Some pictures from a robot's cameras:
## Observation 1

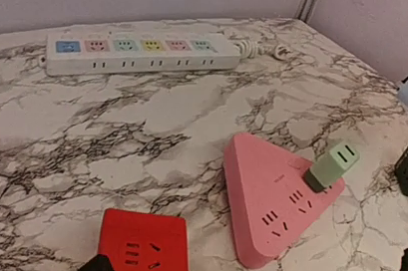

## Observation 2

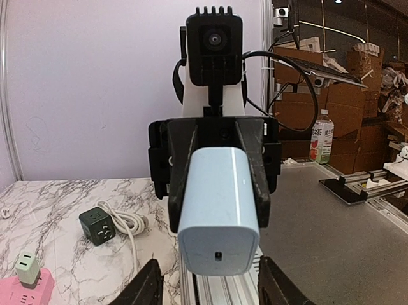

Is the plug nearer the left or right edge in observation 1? right
